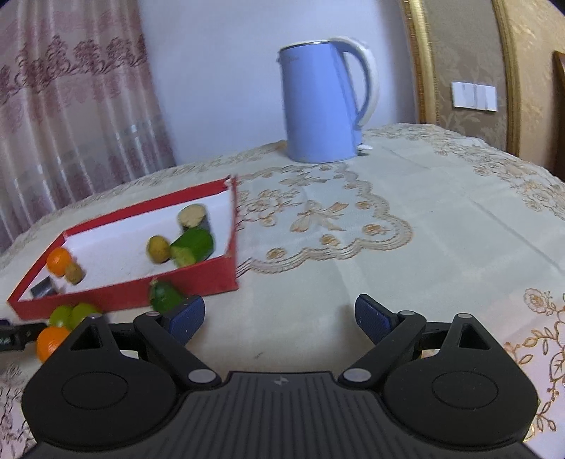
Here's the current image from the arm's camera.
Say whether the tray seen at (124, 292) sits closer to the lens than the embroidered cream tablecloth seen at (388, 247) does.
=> yep
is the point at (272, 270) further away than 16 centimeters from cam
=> yep
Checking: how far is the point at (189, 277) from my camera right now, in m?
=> around 0.193 meters
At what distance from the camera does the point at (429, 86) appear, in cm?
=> around 65.5 centimeters
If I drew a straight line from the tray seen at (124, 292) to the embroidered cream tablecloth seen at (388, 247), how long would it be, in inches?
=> around 9.1 inches
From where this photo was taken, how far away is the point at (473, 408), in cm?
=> around 3.6 centimeters
